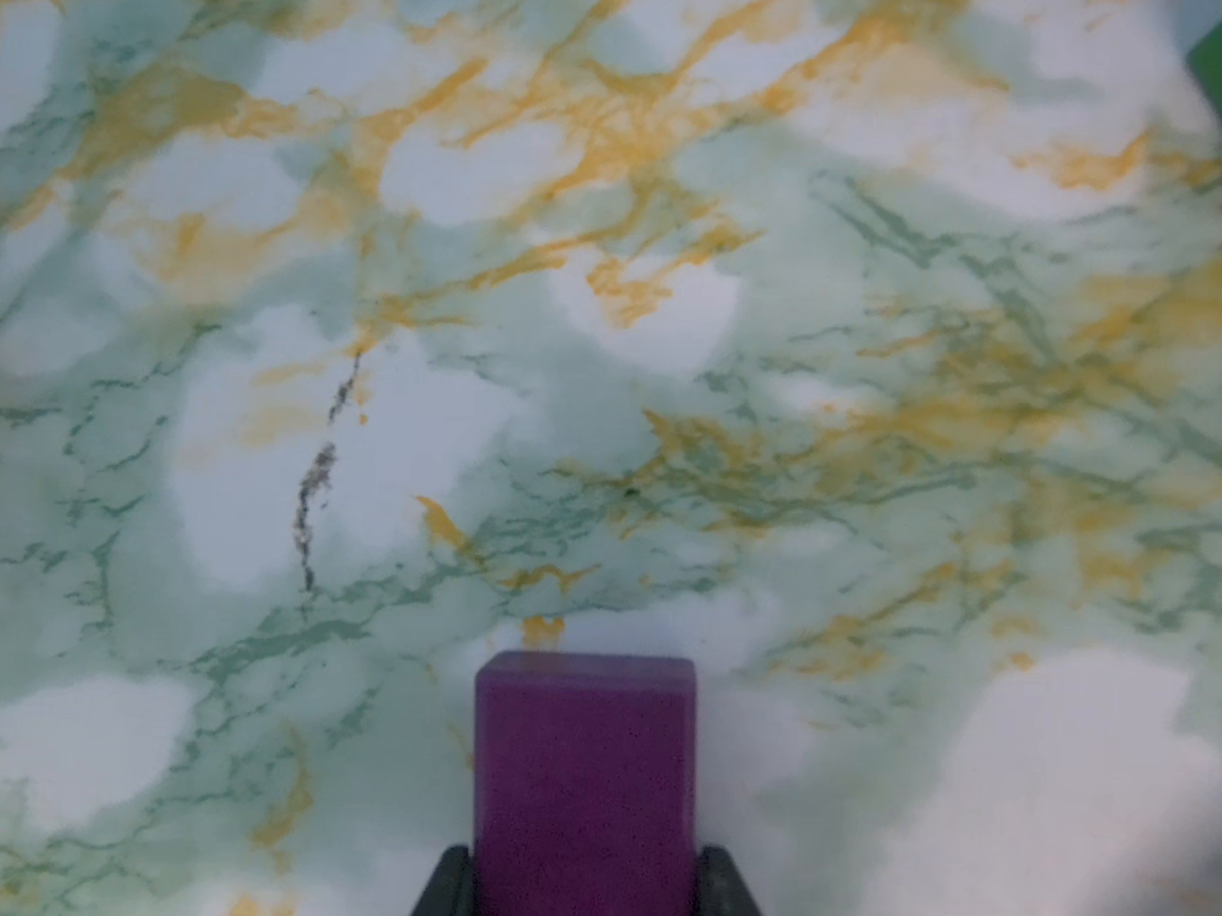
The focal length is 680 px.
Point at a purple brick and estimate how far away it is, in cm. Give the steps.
Position in the image: (583, 724)
Endpoints: (476, 897), (692, 897)
Size in pixels = 692 − 476 = 216 px
Real size ≈ 2.7 cm
Distance = focal length × real size / size in pixels = 680 × 2.7 / 216 = 8.5 cm
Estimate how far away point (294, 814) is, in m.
0.11
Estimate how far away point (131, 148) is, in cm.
11.4
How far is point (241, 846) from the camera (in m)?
0.11
